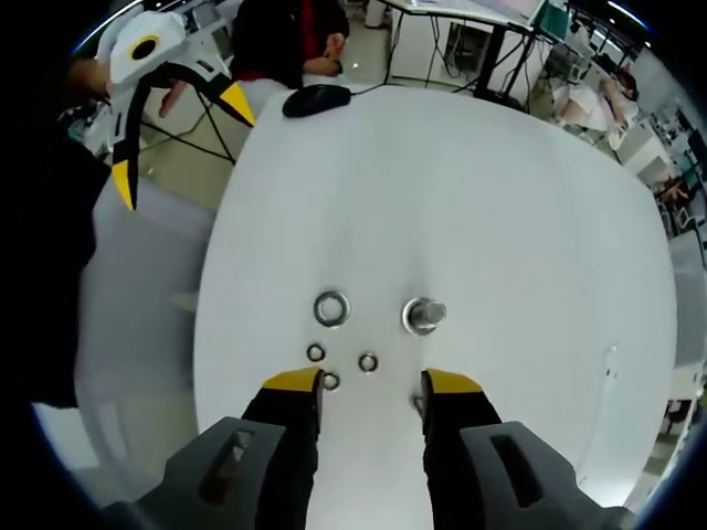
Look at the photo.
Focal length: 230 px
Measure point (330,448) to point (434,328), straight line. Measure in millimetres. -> 162
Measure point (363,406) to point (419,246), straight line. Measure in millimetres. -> 169
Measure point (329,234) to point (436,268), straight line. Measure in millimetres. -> 116
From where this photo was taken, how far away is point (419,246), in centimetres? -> 23.6
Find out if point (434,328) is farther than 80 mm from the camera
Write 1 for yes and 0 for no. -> 1
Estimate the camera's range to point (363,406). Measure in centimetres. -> 19.6
